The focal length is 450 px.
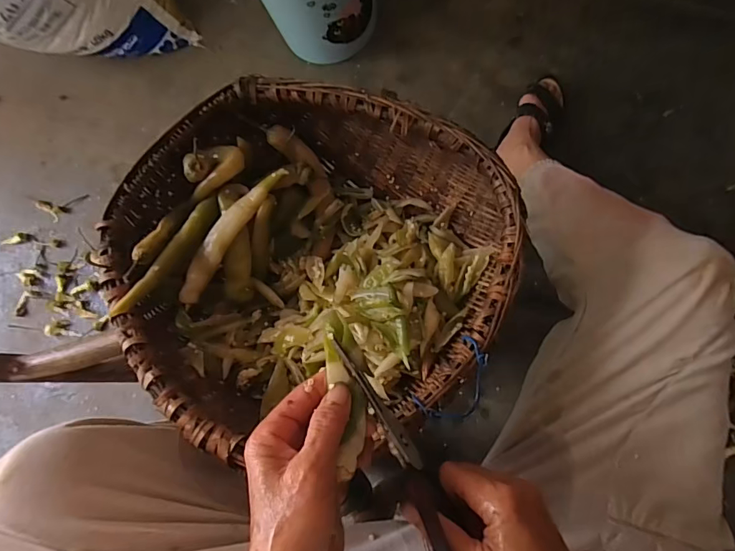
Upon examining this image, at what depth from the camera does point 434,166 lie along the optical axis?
48.2 centimetres

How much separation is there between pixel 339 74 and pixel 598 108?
20.00 inches

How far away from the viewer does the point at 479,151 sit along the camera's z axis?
16.08 inches

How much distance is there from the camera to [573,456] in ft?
1.298

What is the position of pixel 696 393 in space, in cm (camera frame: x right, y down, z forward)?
(29.8, 10.7, 40.0)

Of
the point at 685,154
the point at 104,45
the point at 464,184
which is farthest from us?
the point at 104,45

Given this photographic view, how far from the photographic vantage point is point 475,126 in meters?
0.872

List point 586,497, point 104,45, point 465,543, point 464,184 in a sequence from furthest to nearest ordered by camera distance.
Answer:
point 104,45 > point 464,184 > point 586,497 > point 465,543

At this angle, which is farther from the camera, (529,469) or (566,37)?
(566,37)

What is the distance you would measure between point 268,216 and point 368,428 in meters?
0.254

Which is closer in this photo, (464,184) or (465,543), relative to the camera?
(465,543)

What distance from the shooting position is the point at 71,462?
330 mm

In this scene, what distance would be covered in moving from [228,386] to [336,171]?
0.262 metres

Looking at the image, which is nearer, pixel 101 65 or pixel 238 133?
pixel 238 133

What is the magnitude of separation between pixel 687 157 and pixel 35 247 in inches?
49.68

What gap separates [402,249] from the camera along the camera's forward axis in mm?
452

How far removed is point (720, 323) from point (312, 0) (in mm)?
742

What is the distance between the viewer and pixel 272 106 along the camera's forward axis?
0.468 metres

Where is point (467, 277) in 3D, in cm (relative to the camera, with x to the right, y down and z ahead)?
(9.7, 0.2, 43.2)

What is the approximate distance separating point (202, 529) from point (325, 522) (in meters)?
0.154

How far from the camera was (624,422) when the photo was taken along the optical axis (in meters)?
0.398

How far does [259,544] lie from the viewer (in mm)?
248

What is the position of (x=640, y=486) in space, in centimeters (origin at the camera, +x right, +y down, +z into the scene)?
(24.0, 18.6, 38.9)
